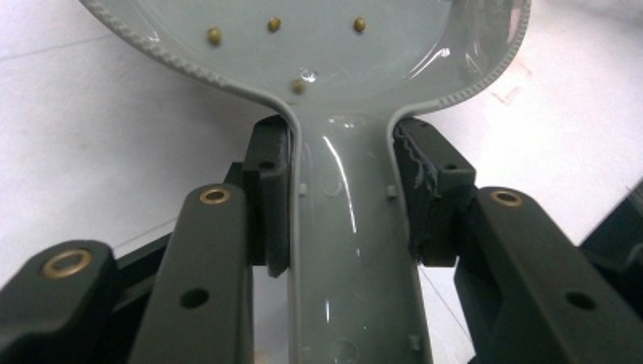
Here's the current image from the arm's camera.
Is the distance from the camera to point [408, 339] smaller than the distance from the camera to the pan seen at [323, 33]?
Yes
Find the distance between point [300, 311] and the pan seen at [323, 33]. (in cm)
10.2cm
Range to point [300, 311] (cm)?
7.6cm
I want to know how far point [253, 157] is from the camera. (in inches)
3.2in
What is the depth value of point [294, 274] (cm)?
8.0cm
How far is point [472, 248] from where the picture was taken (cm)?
7.5cm
